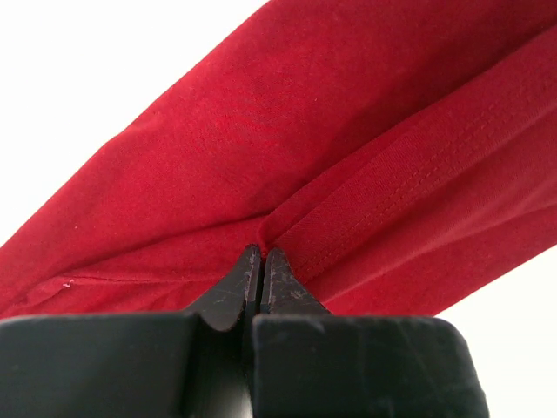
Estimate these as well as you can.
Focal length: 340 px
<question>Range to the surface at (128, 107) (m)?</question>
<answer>About 0.183 metres.</answer>
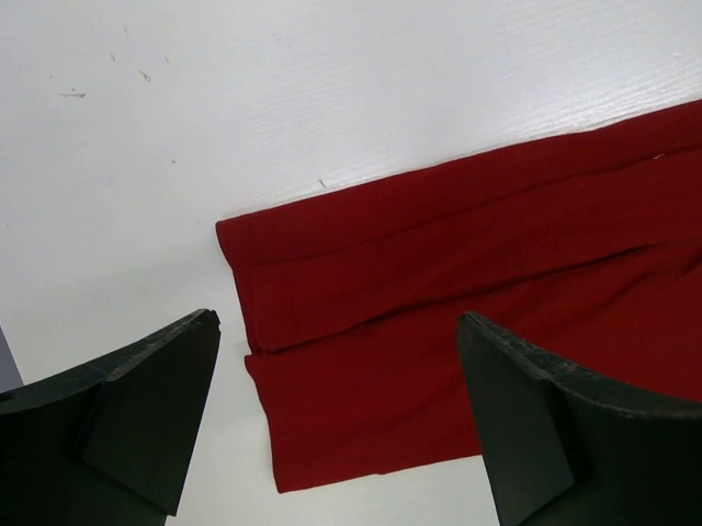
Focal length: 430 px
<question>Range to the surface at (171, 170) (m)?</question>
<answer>About 0.301 metres.</answer>
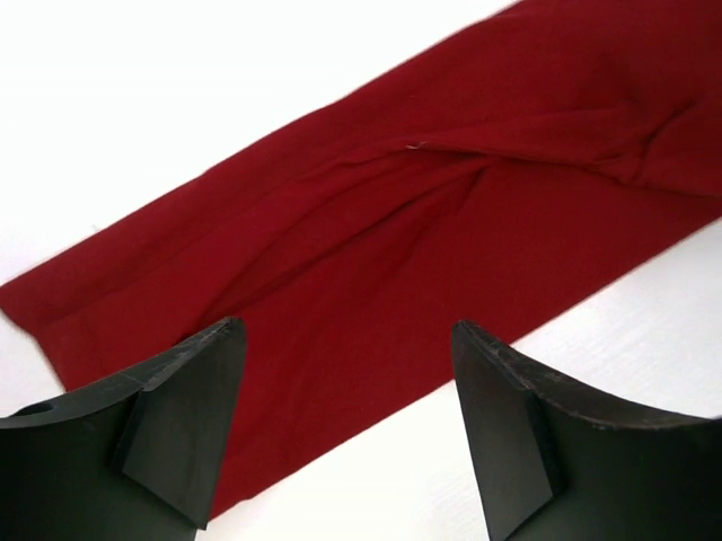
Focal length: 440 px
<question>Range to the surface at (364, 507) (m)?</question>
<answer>About 0.309 metres.</answer>
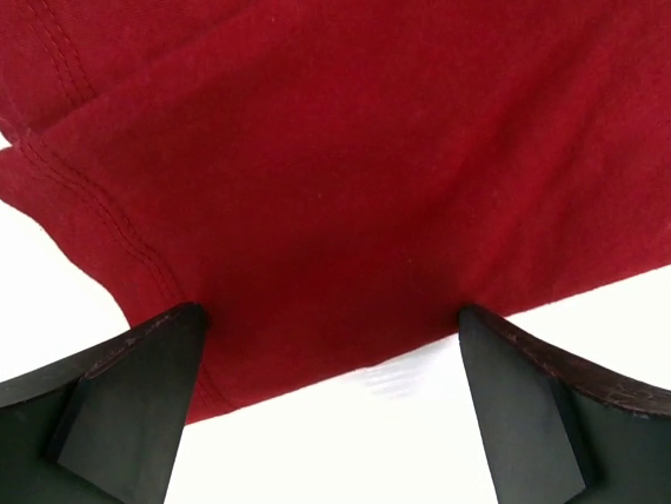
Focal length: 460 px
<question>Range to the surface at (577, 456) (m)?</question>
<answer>About 0.072 metres.</answer>
